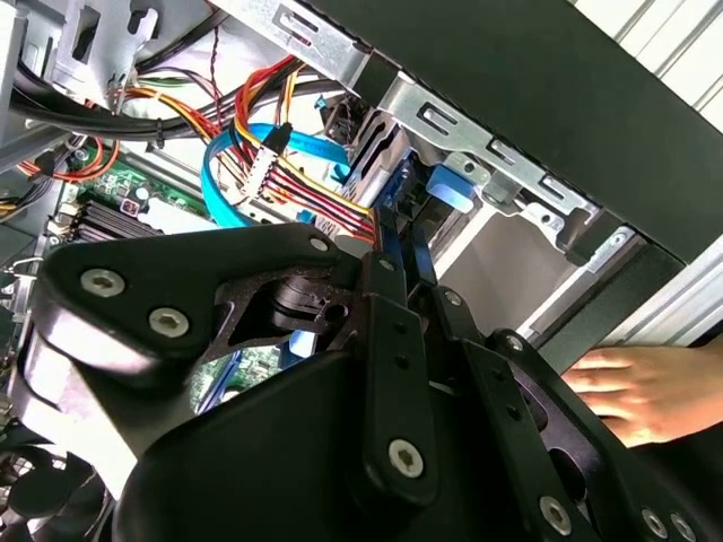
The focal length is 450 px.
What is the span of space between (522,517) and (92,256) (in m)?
0.079

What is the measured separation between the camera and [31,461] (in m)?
0.333

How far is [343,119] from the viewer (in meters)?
0.259

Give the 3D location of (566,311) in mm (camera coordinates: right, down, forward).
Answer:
(78, 16, 169)

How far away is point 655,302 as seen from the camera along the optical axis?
0.382 metres

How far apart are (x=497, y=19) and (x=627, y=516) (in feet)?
0.377

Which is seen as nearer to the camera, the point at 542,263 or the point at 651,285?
the point at 651,285

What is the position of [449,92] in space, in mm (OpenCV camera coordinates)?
(25, -49, 124)

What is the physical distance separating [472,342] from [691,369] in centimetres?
38.2

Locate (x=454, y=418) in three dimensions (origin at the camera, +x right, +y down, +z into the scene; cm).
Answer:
(1.8, 2.9, 8.7)

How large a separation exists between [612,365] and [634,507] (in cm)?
35.7

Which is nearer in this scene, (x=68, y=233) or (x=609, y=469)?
(x=609, y=469)

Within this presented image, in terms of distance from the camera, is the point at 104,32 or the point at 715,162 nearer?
the point at 715,162

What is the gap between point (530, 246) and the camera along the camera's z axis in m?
0.224

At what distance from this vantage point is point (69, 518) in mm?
316

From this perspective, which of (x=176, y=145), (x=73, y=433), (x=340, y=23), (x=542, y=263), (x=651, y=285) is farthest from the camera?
(x=176, y=145)

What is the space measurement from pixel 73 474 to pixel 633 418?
451mm

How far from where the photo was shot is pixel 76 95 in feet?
0.759

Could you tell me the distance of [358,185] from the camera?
18.9cm

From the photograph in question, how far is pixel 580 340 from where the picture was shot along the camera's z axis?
171mm

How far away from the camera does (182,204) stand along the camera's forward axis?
0.305m

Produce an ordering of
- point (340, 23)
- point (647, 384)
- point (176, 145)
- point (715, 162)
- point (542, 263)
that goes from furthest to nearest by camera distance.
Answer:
1. point (647, 384)
2. point (176, 145)
3. point (542, 263)
4. point (715, 162)
5. point (340, 23)

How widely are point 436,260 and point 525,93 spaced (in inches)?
2.78
